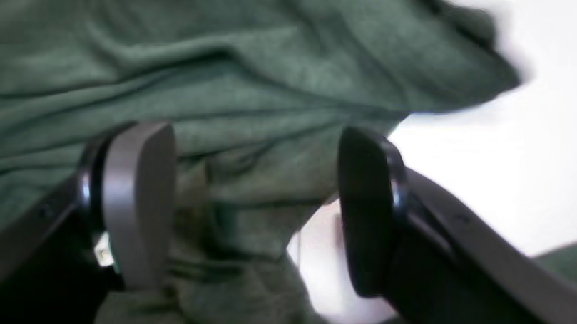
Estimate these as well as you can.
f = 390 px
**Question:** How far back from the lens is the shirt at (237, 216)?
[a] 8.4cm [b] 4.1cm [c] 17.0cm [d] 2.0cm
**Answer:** [c]

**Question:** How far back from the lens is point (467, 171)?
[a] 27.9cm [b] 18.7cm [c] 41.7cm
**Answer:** [b]

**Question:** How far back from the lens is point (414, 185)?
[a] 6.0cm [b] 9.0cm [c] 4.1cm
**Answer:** [b]

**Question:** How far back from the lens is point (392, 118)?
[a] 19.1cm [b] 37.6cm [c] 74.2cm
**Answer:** [a]

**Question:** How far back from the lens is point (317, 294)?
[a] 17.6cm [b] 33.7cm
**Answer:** [a]

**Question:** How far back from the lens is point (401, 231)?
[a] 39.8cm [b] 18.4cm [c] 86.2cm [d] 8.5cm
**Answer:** [d]

